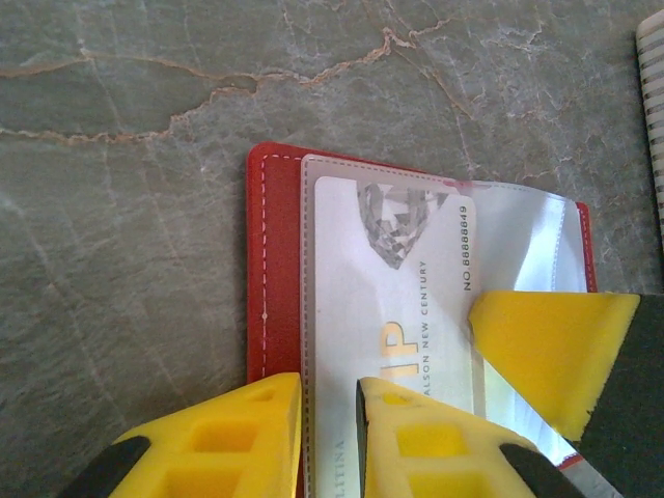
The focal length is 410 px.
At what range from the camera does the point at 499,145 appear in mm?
159

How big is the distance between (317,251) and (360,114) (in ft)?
0.157

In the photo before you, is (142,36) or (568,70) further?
(568,70)

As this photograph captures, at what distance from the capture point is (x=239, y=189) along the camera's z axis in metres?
0.096

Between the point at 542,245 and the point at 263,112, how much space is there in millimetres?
108

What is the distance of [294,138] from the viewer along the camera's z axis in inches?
4.18

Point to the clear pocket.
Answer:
[520,239]

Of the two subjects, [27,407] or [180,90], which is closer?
[27,407]

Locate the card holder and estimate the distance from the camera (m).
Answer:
(283,270), 0.093 m

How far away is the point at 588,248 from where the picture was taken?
0.174 meters

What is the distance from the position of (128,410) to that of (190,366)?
0.014 metres

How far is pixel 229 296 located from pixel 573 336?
0.257 ft

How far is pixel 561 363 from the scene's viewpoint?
0.092 m

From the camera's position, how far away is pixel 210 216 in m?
0.091

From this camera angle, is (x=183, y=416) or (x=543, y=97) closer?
(x=183, y=416)

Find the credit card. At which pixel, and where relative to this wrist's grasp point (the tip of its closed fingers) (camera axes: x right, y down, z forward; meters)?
[352, 270], offset (0.005, -0.030, 0.006)

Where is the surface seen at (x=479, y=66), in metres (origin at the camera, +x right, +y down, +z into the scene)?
(0.059, -0.071, 0.157)

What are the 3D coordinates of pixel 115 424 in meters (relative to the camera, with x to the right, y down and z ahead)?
(-0.040, 0.033, 0.077)

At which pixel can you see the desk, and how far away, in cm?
[125,259], 8.1 cm

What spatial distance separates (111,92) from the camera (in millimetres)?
83

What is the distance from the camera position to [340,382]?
3.77 inches
